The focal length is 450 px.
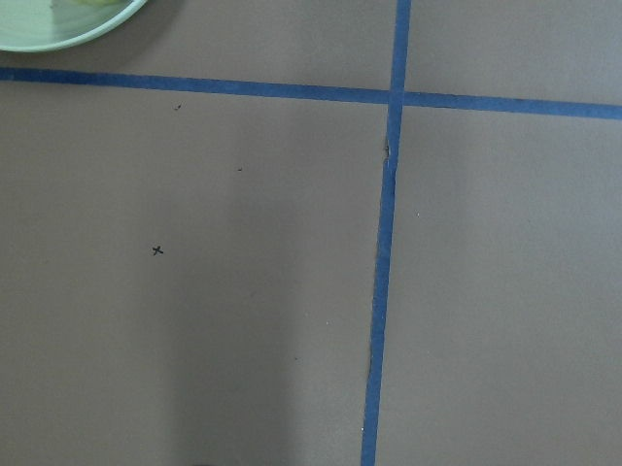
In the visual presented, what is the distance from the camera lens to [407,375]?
32.7 centimetres

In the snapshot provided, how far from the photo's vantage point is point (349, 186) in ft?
1.077

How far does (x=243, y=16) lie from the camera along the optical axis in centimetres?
33.1

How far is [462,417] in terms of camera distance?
0.325m

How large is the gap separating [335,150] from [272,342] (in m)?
0.148

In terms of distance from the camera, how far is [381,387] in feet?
1.074

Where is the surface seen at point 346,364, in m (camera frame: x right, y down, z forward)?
(0.025, 0.097, 0.328)

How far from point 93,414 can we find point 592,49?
45.3cm

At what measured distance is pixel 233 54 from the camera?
1.086ft

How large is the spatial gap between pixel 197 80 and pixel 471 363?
11.35 inches

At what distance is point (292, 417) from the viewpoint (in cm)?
33.0

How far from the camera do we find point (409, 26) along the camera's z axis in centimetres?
32.7

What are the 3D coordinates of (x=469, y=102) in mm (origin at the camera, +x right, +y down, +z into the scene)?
(114, -94, 325)

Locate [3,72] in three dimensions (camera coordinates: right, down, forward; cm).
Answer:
(-23.3, -12.0, 33.7)

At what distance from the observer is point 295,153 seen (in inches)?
12.99

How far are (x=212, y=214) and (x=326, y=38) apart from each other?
0.504ft

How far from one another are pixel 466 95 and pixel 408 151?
0.190 feet

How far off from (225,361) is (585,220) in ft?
0.919
